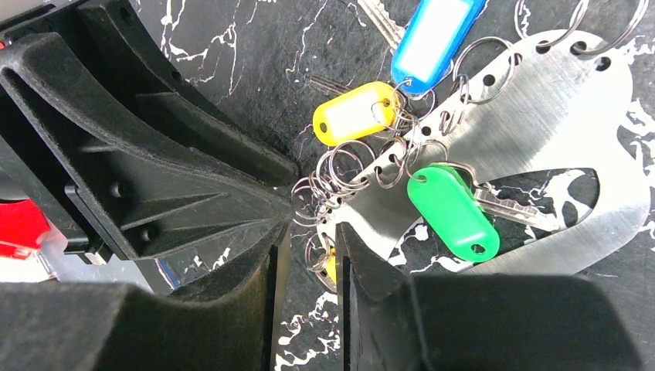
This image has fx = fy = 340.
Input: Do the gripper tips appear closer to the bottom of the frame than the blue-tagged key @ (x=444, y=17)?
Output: Yes.
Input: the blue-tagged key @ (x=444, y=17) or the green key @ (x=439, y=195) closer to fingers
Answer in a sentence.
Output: The green key, it's closer.
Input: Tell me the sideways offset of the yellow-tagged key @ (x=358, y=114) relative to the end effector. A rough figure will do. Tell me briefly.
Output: Approximately 2 centimetres right.
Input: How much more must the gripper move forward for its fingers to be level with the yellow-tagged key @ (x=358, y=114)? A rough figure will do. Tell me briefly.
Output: Approx. 5 centimetres.
